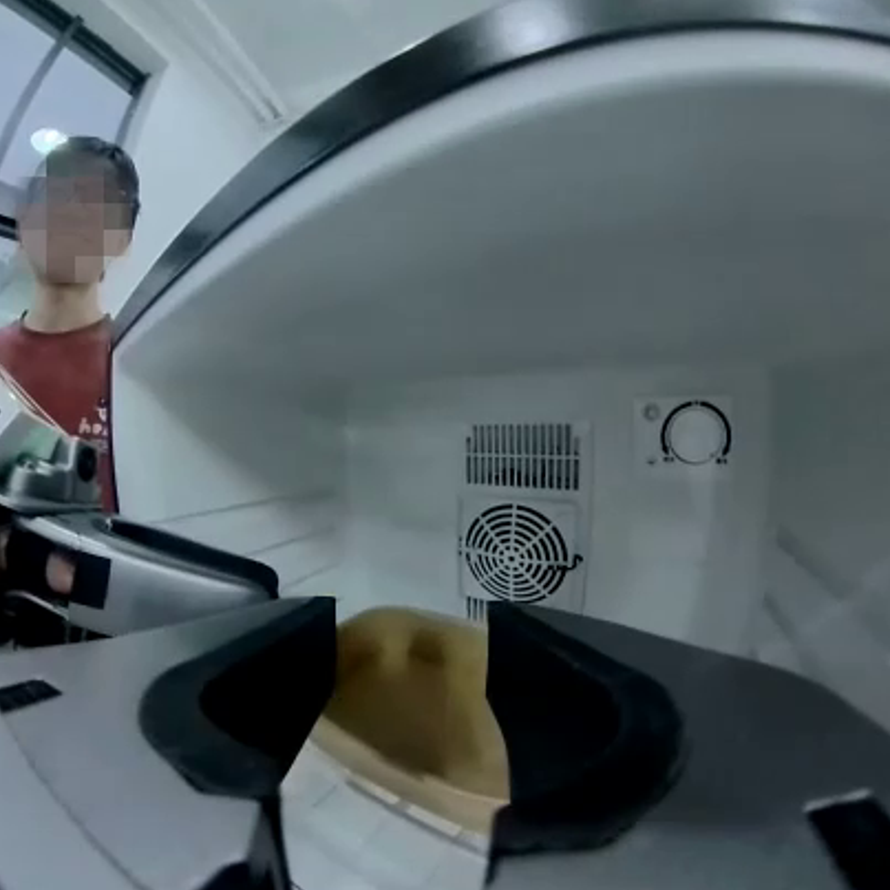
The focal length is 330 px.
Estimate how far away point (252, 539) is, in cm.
24.9
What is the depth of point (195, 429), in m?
0.210
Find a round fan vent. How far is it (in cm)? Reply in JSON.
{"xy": [517, 551], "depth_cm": 23.5}
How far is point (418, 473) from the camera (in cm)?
29.4
